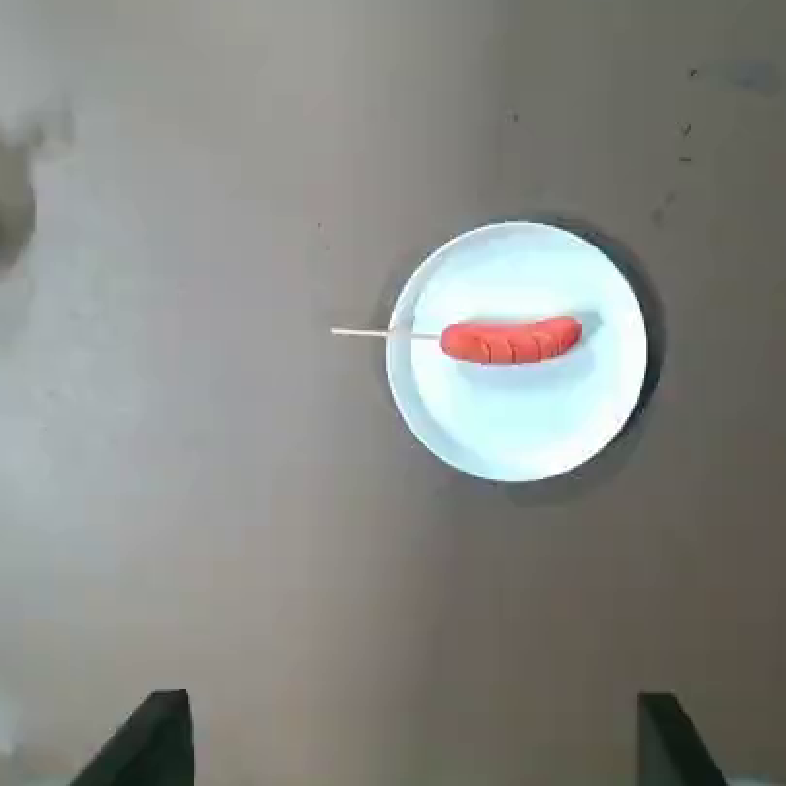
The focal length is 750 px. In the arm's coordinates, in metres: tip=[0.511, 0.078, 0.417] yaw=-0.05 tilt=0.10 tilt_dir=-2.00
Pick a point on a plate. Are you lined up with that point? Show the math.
Plate: pixel (515, 425)
Going straight down, the gripper lands at: (471, 394)
Gap right in the picture ≈ 0.032 m
Gap up in the picture ≈ -0.023 m
Picture right, in the arm's axes = (cos(yaw), sin(yaw)) = (cos(-0.05), sin(-0.05)) = (0.999, -0.050)
Picture up, in the arm's axes = (-sin(yaw), cos(yaw)) = (0.050, 0.999)
Move = gap right * picture right + gap up * picture up = 0.032 * (0.999, -0.050) + (-0.023) * (0.050, 0.999) = (0.031, -0.025) m
New position = tip + move = (0.511, 0.078) + (0.031, -0.025) = (0.542, 0.053) m
Length of the move = sqrt(0.031^2 + (-0.025)^2) = 0.040 m
Lined up (within 0.02 m)? 0.040 >= 0.02, so no
